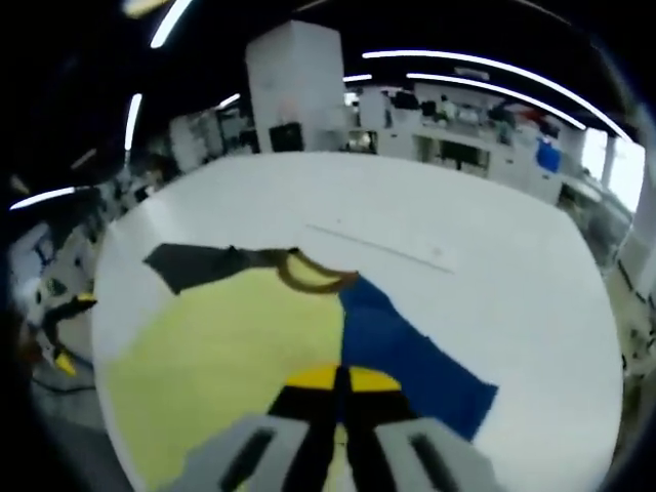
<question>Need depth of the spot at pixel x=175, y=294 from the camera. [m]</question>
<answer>0.313</answer>
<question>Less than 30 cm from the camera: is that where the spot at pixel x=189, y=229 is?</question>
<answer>no</answer>
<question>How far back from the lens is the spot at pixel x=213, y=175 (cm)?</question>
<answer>102.0</answer>
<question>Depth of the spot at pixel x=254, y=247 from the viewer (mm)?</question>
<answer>397</answer>
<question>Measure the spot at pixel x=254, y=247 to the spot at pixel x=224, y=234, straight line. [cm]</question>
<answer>12.7</answer>
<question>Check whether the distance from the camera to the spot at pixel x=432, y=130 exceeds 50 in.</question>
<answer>yes</answer>
